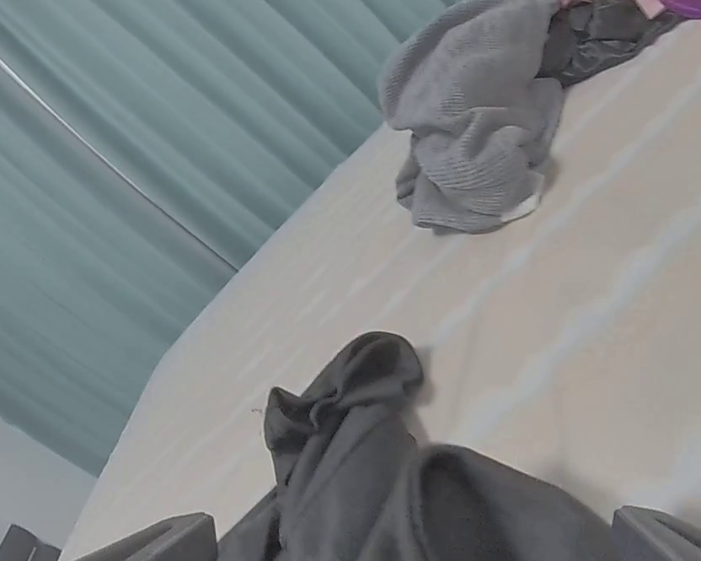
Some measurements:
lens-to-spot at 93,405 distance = 197.3 centimetres
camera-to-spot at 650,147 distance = 20.2 centimetres
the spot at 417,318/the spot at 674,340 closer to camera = The spot at 674,340
